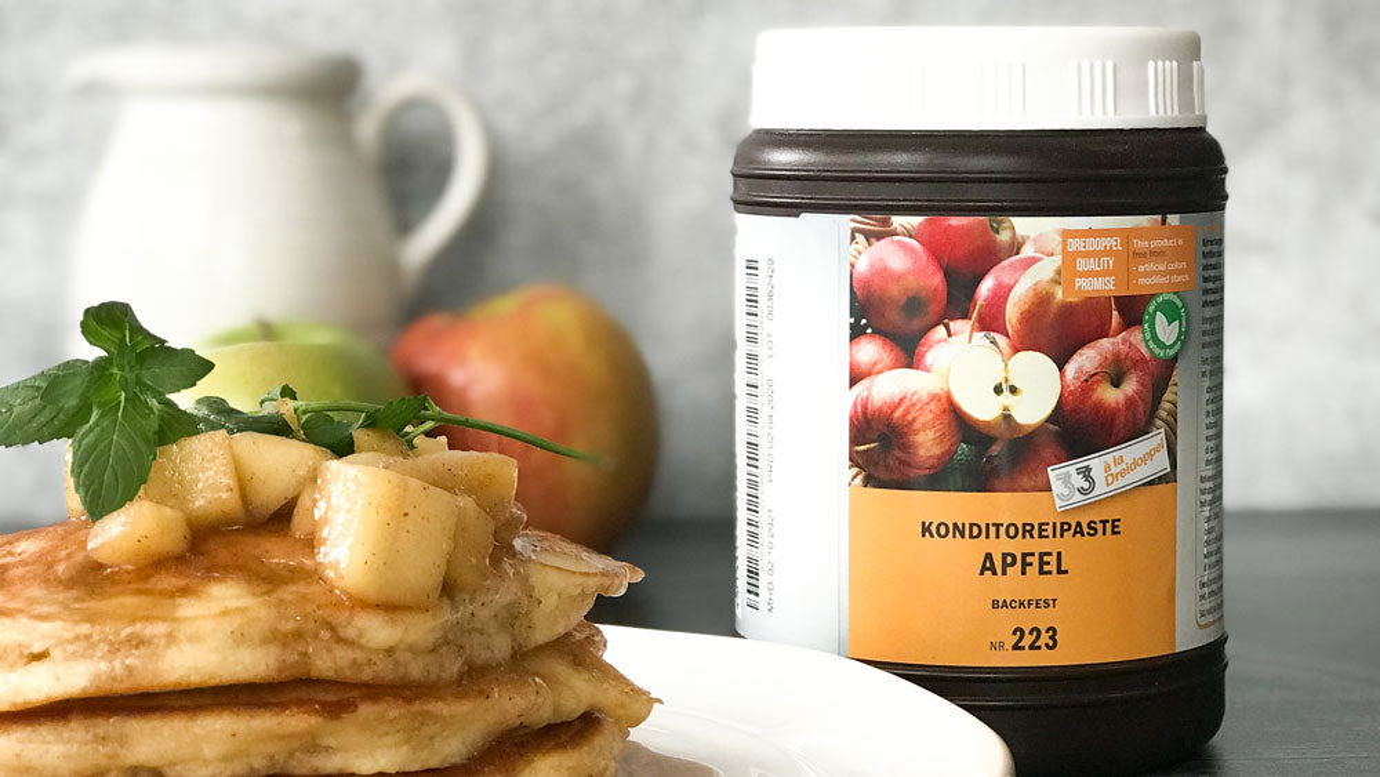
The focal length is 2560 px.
Estimate how far from the lens the white screw lid is. Measure in centimeters. No need to be exact. Answer in JSON.
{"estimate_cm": 55}

From the camera, how far is the cinnamon-dusted apple cube @ column 384, row 534? Measure in centimeters. No need to be exact. Answer in JSON.
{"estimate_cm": 48}

Quick one: depth of the white ceramic pitcher? Measure in centimeters. No need to be exact. Answer in JSON.
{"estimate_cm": 79}

If I'm looking through this camera, how far away is the green apple @ column 294, row 363? Measure in centimeters. No need to be exact. Answer in JSON.
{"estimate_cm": 73}

Check which of pixel column 1237, row 20 and pixel column 773, row 667 is farther from the camera. Answer in JSON.
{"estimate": "pixel column 1237, row 20"}

